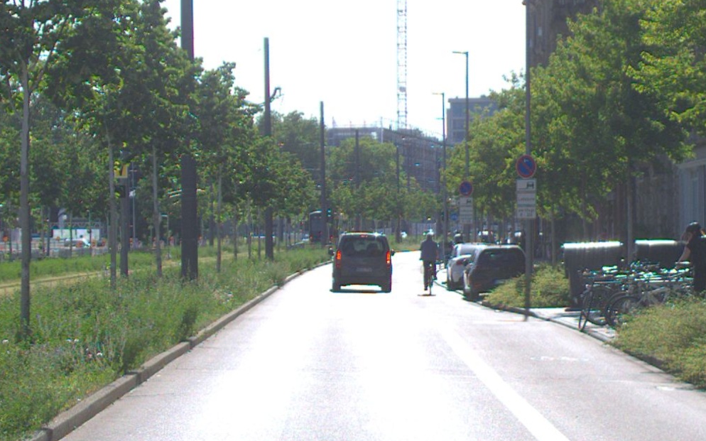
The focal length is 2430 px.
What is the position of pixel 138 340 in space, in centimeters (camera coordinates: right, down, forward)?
(-229, 128, 2604)

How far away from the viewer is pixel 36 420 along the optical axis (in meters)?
16.0

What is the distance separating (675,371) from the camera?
99.7 ft

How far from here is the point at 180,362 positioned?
28.1 metres

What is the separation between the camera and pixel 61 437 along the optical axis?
17.5 meters

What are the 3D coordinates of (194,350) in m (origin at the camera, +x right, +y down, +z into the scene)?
(-2.00, 1.64, 30.82)

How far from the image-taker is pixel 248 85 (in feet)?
186

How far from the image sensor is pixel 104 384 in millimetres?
22538

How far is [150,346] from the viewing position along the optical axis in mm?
26026

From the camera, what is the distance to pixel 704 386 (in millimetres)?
27834

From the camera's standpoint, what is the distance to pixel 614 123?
5682cm

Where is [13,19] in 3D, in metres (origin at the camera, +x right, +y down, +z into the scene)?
(-3.61, -2.12, 26.00)
